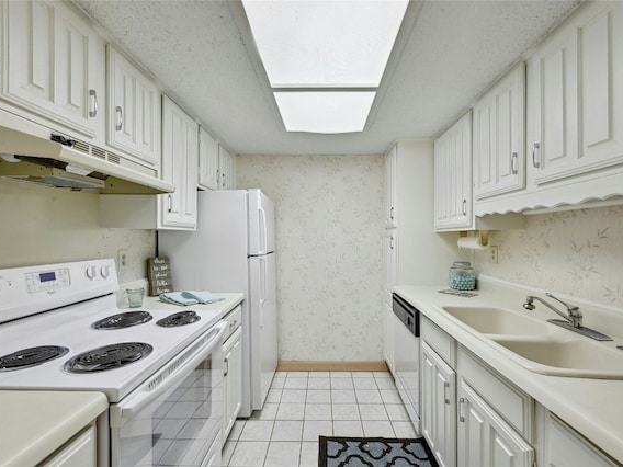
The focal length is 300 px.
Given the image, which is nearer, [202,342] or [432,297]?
[202,342]

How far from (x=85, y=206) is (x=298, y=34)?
4.57 ft

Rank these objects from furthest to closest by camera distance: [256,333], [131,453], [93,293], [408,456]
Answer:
1. [256,333]
2. [408,456]
3. [93,293]
4. [131,453]

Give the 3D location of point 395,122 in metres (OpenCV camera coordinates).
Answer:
(0.63, -0.84, 2.28)

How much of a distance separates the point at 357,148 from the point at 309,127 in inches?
29.8

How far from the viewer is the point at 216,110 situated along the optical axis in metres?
2.10

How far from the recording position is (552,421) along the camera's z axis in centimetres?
86

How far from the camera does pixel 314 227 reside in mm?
3260

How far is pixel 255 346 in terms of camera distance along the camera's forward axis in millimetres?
2327

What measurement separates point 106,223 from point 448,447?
7.24 ft

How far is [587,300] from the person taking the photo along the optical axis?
144 centimetres

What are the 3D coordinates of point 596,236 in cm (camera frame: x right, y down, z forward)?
(135, 1, 142)

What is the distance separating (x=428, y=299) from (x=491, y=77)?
140cm

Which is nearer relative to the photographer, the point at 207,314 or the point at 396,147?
the point at 207,314

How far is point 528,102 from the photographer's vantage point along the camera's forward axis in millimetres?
1443

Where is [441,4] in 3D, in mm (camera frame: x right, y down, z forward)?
(483, -848, 1117)

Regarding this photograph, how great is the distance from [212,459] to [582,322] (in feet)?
6.31

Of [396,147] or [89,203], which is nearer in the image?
[89,203]

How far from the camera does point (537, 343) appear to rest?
129cm

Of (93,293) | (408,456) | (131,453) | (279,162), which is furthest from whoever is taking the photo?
(279,162)

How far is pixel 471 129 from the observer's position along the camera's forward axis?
2.01 metres

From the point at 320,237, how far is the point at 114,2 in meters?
2.44

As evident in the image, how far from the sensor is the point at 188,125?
7.05 feet
